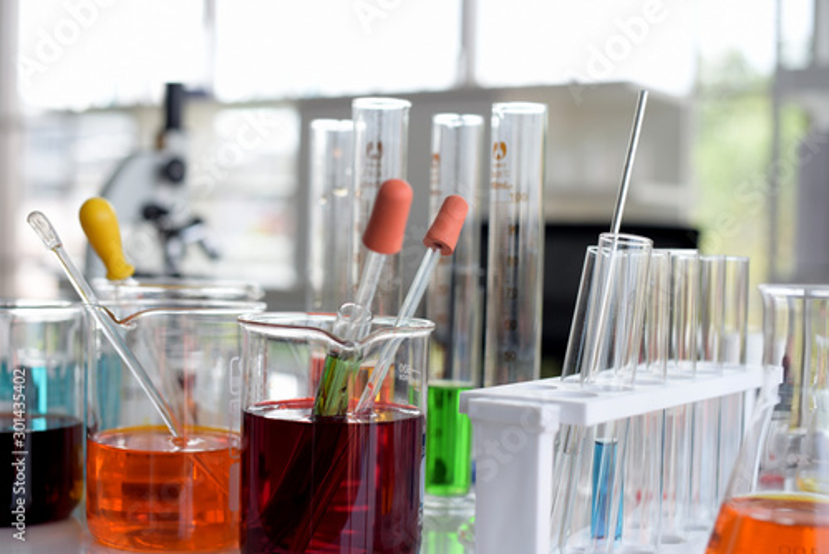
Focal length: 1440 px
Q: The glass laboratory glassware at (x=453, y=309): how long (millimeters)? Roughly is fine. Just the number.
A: 206
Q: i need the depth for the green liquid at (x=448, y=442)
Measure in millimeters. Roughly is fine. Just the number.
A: 739
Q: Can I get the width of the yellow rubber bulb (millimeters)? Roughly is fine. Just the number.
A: 15
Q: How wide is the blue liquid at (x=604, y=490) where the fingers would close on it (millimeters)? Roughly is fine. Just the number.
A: 12
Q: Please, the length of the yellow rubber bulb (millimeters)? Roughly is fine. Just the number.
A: 40
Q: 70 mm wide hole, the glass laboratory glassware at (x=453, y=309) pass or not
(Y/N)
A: Y
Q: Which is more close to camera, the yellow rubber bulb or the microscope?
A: yellow rubber bulb
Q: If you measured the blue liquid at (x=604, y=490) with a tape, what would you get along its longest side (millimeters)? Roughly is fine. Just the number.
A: 42
